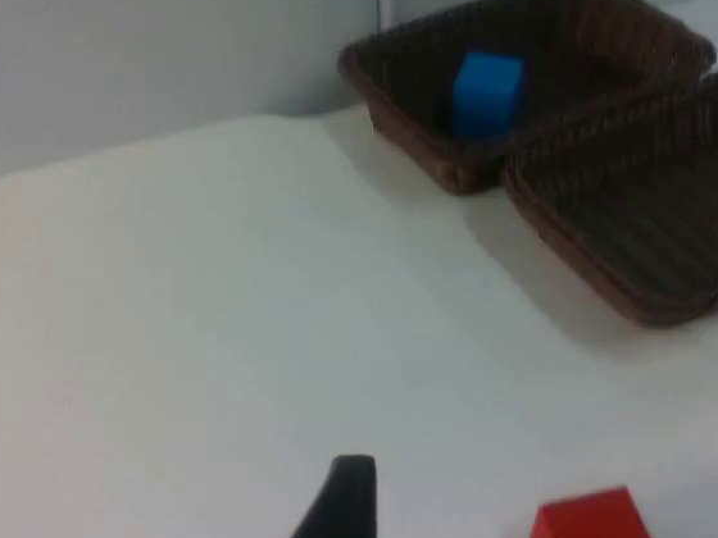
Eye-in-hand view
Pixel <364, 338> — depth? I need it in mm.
Around 562 mm.
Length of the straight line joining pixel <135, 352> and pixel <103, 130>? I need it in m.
Around 0.244 m.
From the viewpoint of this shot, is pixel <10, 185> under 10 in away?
No.
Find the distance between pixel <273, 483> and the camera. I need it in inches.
Around 19.2 in.
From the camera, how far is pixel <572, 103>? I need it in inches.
Around 28.2 in.
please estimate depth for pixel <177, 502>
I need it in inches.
Around 19.0 in.
